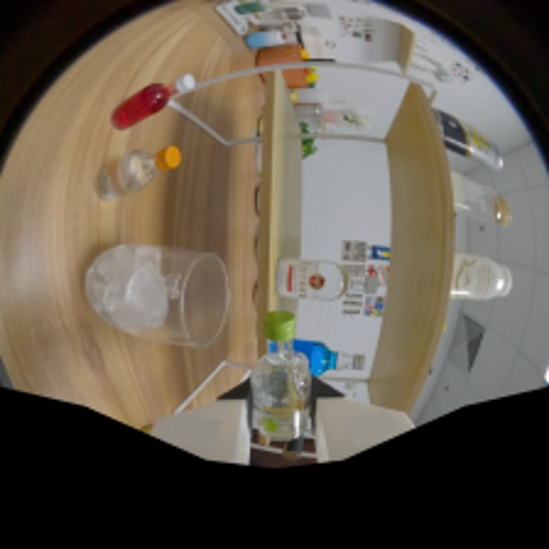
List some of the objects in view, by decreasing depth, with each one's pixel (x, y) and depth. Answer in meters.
1. green plant: [307, 145], 1.197 m
2. blue bottle: [319, 356], 0.205 m
3. wooden shelf: [280, 207], 0.203 m
4. clear bottle with white label: [295, 278], 0.195 m
5. wooden shelf: [420, 172], 0.180 m
6. glass bottle with gold cap: [136, 170], 0.125 m

